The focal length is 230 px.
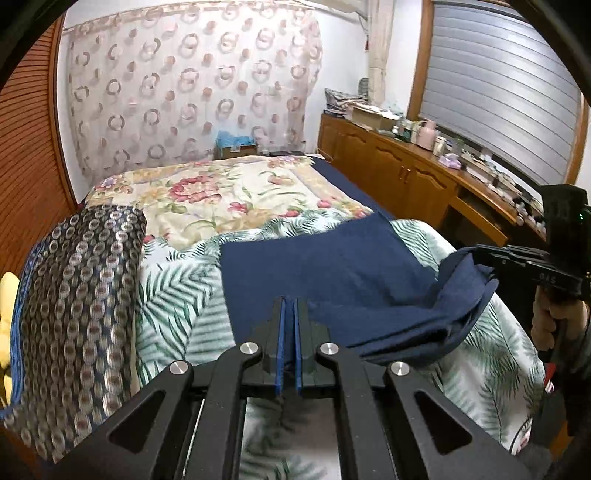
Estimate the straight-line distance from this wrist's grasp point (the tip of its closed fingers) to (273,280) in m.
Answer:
0.099

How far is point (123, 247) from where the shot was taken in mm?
182

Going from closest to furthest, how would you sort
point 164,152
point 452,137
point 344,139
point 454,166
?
point 454,166, point 452,137, point 164,152, point 344,139

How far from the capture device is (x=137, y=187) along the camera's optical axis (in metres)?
0.938

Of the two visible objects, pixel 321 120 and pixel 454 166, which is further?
pixel 321 120

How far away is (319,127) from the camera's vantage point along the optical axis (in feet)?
6.507

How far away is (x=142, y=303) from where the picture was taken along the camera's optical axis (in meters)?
0.210

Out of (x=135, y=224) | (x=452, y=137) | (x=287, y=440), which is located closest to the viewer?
(x=287, y=440)

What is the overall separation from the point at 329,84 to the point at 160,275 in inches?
87.38

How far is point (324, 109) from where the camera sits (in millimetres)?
1877

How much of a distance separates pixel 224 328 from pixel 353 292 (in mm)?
133

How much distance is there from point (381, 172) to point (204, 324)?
159.2cm

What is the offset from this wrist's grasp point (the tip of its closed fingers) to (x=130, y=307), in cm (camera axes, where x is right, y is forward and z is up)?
(-13.3, 2.1, -1.4)

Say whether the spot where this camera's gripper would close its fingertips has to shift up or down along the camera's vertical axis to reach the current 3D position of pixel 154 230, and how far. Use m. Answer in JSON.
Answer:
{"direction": "up", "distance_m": 0.099}

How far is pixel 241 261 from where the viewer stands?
250 mm

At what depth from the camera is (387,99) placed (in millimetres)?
1588

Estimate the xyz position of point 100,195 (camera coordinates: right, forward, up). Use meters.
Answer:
(-0.950, 0.824, 0.264)

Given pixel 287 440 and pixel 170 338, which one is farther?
pixel 170 338

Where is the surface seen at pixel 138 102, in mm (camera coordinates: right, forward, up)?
(-1152, 1170, 1112)

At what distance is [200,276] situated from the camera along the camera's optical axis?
251 mm

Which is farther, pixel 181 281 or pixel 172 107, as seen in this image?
pixel 172 107

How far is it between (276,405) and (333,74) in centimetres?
234.8

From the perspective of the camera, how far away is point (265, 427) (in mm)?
140

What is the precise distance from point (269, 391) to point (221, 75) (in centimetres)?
195.9

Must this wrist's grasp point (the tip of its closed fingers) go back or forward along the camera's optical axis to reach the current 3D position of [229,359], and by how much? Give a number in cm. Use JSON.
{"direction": "back", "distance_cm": 6.4}

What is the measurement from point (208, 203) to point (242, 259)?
71.2 centimetres

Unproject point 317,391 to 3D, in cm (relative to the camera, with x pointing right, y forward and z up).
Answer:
(0.8, 6.1, -4.5)
